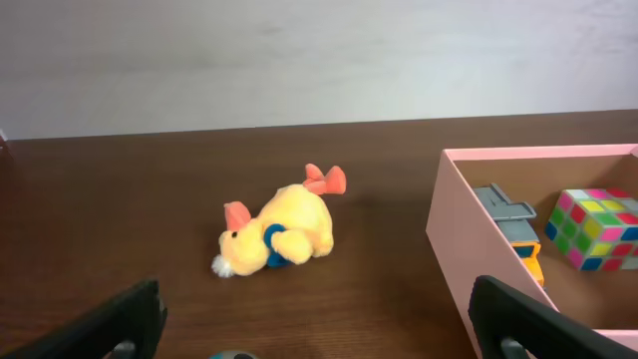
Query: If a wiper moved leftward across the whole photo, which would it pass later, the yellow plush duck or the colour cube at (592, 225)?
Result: the yellow plush duck
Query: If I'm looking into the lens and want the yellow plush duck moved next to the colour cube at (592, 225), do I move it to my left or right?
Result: left
